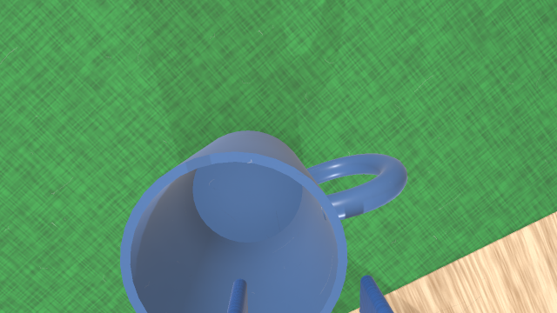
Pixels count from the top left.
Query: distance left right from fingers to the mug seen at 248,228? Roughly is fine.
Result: 1 in to the left.
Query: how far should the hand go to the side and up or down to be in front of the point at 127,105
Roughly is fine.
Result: 4 in to the left and 3 in up.
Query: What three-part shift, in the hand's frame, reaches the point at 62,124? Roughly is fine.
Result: 5 in to the left, 2 in up and 3 in forward.
